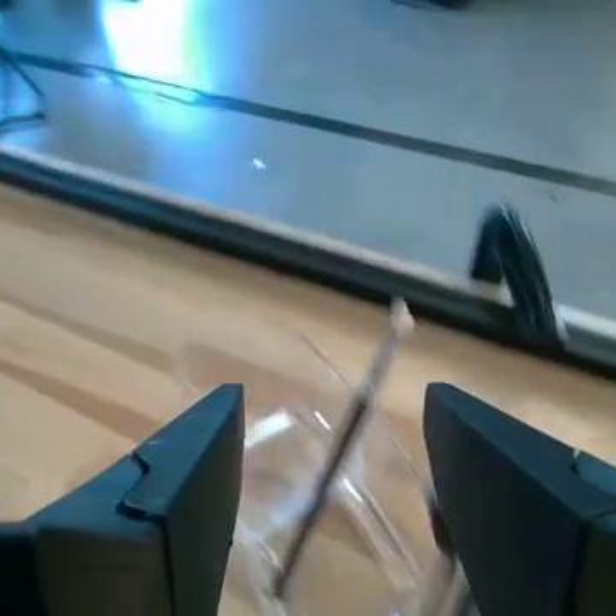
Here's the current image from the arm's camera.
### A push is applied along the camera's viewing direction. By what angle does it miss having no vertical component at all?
~51 degrees.

